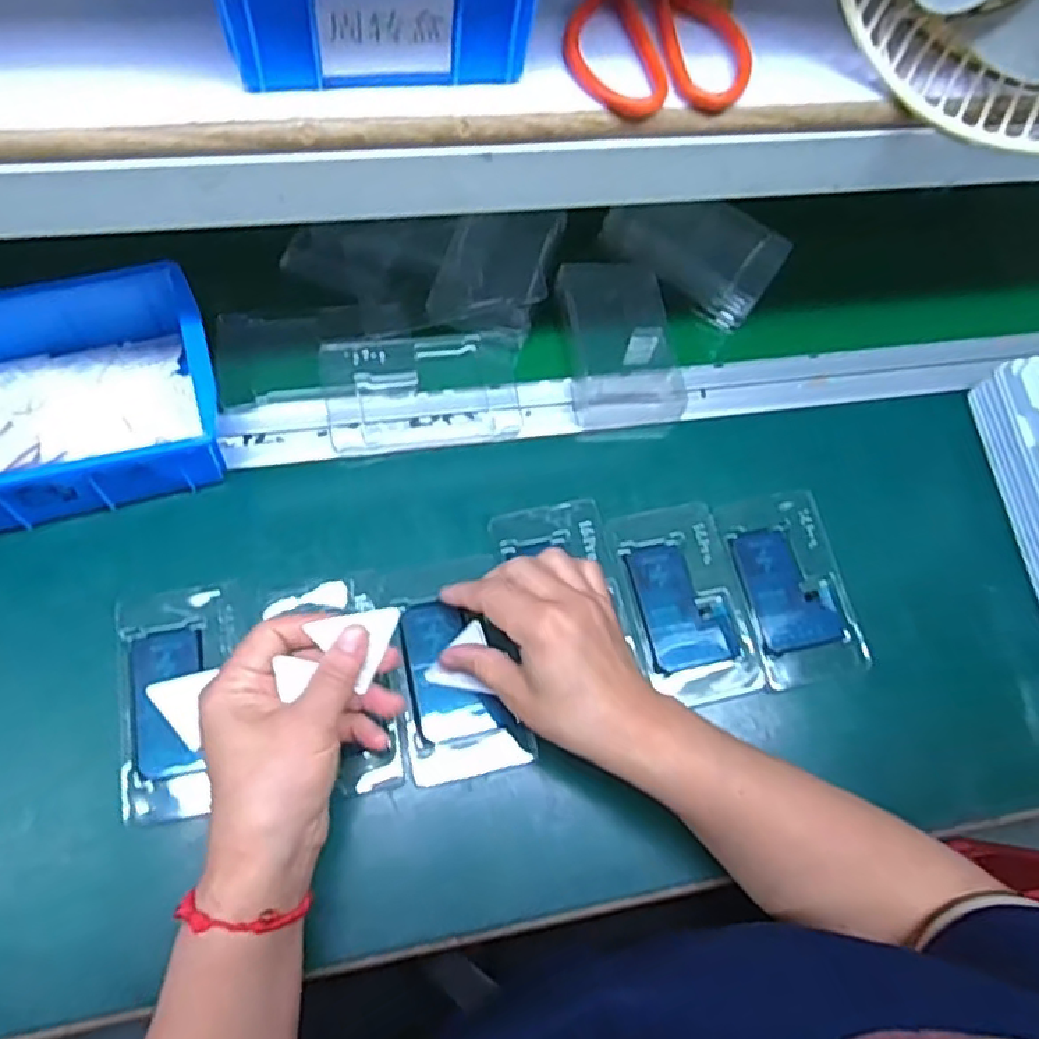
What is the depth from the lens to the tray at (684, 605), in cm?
51.1
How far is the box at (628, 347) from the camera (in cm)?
57.2
